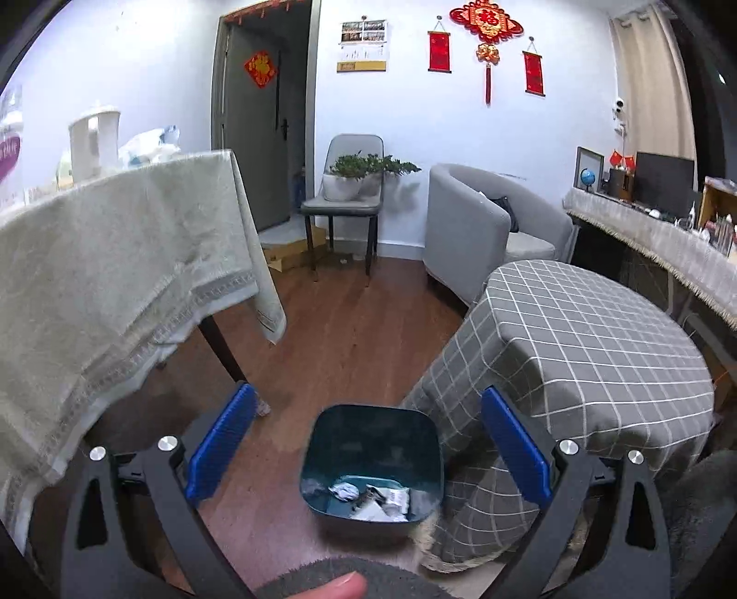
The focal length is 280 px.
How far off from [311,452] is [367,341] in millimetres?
714

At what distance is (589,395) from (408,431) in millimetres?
380

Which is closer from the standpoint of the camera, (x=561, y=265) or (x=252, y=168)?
(x=561, y=265)

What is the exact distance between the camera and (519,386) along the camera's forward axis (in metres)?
0.29

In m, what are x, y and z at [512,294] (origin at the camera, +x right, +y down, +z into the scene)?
(0.226, -0.017, 0.396)

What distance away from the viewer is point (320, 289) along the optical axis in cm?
150.6

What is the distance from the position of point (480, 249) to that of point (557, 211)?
2.115 ft

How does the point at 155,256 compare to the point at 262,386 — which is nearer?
the point at 155,256

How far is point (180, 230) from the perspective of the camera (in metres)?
0.36

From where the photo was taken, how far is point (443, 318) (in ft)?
4.23

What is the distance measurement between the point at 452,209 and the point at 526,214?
1.936ft

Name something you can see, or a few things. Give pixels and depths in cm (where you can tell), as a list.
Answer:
- dark teal trash bin (371,426): 54.0 cm
- white kettle (95,141)
- grey armchair (484,231): 102.5 cm
- beige cloth (115,277)
- plant (350,194): 146.0 cm
- grey checked cloth (585,332): 30.8 cm

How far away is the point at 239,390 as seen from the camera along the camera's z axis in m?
0.10

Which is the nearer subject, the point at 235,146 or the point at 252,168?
the point at 235,146

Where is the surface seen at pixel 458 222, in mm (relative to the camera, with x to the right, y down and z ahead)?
(402, -361, 1156)

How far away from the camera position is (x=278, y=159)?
241.6cm

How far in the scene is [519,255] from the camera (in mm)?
1101

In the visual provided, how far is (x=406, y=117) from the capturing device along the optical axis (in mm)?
1469
